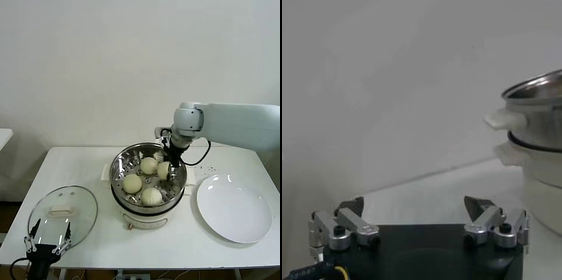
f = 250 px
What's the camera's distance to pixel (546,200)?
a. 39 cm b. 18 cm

a

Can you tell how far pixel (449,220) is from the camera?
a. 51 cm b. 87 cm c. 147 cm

a

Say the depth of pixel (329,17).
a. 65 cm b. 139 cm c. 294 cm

a

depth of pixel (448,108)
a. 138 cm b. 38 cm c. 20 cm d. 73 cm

d

